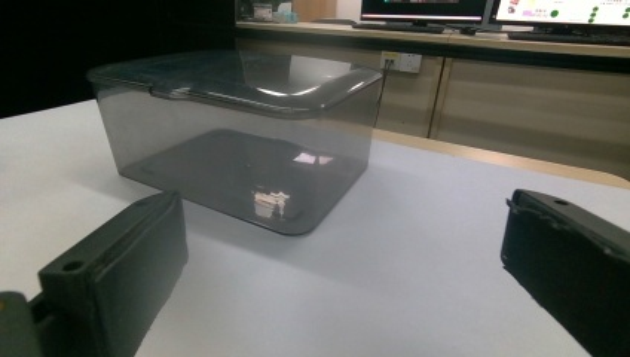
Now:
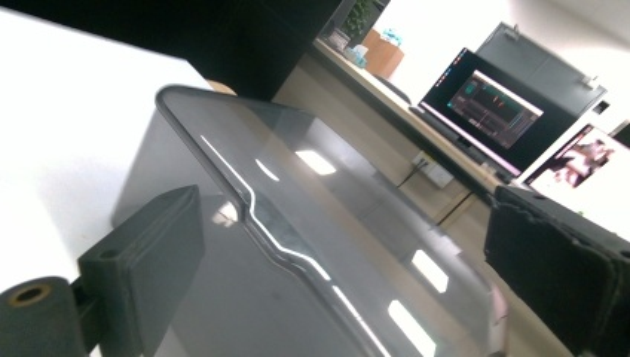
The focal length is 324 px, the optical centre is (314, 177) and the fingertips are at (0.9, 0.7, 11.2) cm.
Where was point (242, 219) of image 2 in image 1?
[151, 93]
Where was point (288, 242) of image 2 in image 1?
[177, 85]
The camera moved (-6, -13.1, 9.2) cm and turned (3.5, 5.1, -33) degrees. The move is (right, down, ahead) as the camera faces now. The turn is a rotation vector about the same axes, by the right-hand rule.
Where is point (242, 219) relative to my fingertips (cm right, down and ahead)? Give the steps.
Same point in image 1: (151, 93)
Lens distortion: small
Without the rotation = (151, 93) rotated by (-3.5, -5.1, 33) degrees = (188, 26)
Shift in y = 26 - 219 = -193 px
Pixels from centre = 26 - 177 = -151 px
Depth = (focal length · move down - pixels from centre · move ahead) / shift = (324 · (-13.1) - (-151) · 9.2) / (-193) = (-4244.4 - (-1389.2)) / (-193) = -2855.2 / (-193) = 14.8 cm
Right of the camera = (x - centre x) · depth / focal length = (242 - 314) · 14.8 / 324 = -3.3 cm
Down from the camera = (y - centre y) · depth / focal length = (219 - 177) · 14.8 / 324 = 1.9 cm
From the fingertips = (right, down, depth) - fingertips = (-3.3, 1.9, 14.8) - (0.9, 0.7, 11.2) = (-4.2, 1.2, 3.6) cm
Is that point where the fingertips would close? no
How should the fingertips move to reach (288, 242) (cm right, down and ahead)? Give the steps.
Same point in image 1: (177, 85)
Lens distortion: small
Without the rotation = (177, 85) rotated by (-3.5, -5.1, 33) degrees = (216, 34)
Shift in y = 34 - 242 = -208 px
Pixels from centre = 34 - 177 = -143 px
Depth = (focal length · move down - pixels from centre · move ahead) / shift = (324 · (-13.1) - (-143) · 9.2) / (-208) = (-4244.4 - (-1315.6)) / (-208) = -2928.8 / (-208) = 14.1 cm
Right of the camera = (x - centre x) · depth / focal length = (288 - 314) · 14.1 / 324 = -1.1 cm
Down from the camera = (y - centre y) · depth / focal length = (242 - 177) · 14.1 / 324 = 2.8 cm
From the fingertips = (right, down, depth) - fingertips = (-1.1, 2.8, 14.1) - (0.9, 0.7, 11.2) = (-2.0, 2.1, 2.9) cm
Is that point where the fingertips would close? no
